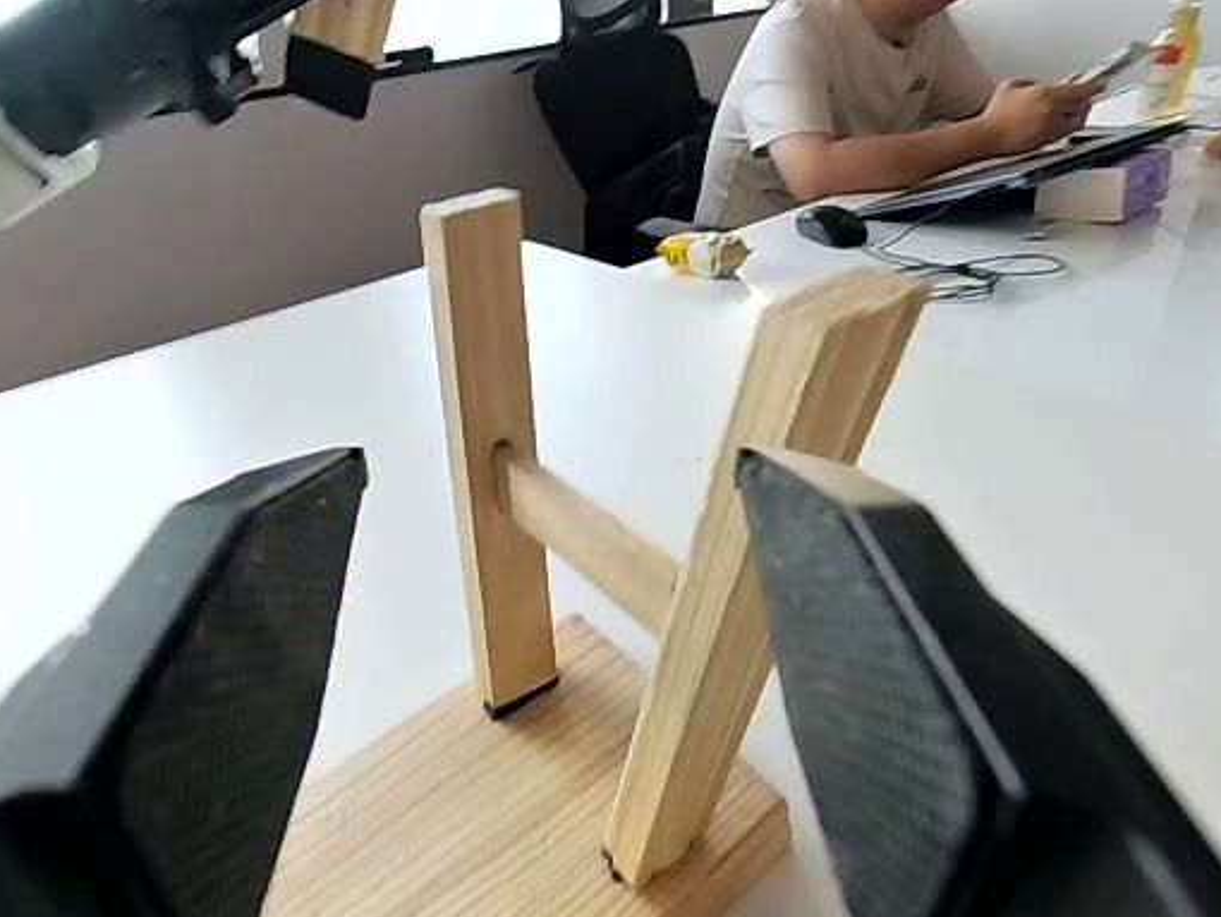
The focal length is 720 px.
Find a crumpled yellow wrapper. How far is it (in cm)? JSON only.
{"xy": [707, 254], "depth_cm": 82.3}
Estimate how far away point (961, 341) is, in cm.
63.1
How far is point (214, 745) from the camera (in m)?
0.066
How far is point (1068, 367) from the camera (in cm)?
57.2
